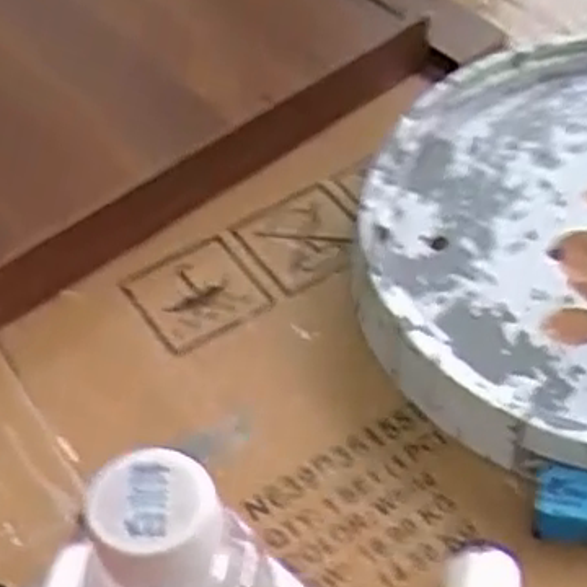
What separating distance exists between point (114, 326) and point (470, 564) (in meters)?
0.236

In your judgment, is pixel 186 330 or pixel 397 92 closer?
pixel 186 330

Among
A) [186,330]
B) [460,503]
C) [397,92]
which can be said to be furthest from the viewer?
[397,92]

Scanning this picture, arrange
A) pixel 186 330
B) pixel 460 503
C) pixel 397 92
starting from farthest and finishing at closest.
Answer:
pixel 397 92 → pixel 186 330 → pixel 460 503

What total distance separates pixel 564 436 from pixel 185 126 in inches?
12.67

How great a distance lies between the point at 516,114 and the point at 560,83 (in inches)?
1.25

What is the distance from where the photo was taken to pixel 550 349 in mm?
475

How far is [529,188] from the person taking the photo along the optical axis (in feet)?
1.754

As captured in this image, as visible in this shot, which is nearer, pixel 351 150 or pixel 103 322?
pixel 103 322

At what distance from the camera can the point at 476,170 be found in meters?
0.548

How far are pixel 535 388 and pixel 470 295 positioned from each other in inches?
2.47

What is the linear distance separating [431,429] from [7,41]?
1.125 ft

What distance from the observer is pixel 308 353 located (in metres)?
0.513

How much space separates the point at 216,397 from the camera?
1.691 feet

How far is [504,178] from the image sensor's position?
0.541m

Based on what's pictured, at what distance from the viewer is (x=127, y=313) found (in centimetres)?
55.3

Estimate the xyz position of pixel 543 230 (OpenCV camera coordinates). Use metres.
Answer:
(0.125, -0.032, 0.515)

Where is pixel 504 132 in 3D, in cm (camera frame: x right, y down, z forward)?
(11.4, -8.6, 56.0)

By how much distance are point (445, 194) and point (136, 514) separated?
1.059ft

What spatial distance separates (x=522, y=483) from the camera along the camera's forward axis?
453 millimetres

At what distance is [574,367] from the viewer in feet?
1.526

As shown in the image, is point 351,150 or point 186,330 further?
point 351,150

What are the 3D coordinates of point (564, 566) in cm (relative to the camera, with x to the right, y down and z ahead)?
(11.6, 11.7, 42.8)
